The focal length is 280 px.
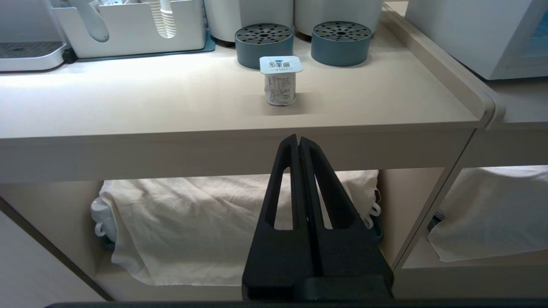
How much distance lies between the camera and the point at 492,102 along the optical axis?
39.7 centimetres

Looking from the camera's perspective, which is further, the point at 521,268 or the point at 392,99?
the point at 521,268

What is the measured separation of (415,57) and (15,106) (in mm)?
753

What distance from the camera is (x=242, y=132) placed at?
41.1cm

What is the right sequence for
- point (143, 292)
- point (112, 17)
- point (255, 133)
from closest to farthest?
1. point (255, 133)
2. point (112, 17)
3. point (143, 292)

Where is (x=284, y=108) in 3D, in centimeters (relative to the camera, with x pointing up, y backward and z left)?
(7.9, -44.7, -1.7)

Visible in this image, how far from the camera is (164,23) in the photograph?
0.591 metres

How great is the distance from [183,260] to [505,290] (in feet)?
3.311

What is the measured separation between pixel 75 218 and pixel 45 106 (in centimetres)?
34.7

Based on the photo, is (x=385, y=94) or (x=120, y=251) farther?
(x=120, y=251)

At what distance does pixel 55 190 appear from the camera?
63.5cm

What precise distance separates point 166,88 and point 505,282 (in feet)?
3.592

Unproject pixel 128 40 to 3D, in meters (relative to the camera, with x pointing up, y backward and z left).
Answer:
(0.251, -0.597, 0.313)

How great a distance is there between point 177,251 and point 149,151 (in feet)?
1.453

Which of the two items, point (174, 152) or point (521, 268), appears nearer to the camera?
point (174, 152)

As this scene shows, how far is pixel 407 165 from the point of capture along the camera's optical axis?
0.474 metres

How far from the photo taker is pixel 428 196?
55.3 cm

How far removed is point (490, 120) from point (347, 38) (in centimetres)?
28.4

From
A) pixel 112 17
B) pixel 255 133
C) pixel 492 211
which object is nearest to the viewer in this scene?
pixel 255 133

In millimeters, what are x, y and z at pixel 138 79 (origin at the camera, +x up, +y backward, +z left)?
(152, -539, 262)

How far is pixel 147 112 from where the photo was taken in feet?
1.472

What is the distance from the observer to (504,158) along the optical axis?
18.45 inches

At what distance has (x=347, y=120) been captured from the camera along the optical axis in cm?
41.6
